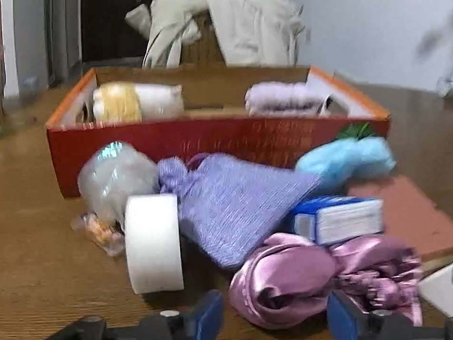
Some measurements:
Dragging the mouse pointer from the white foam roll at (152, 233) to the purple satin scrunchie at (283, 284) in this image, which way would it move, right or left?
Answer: Right
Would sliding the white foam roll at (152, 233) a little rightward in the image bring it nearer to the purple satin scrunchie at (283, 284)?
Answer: Yes
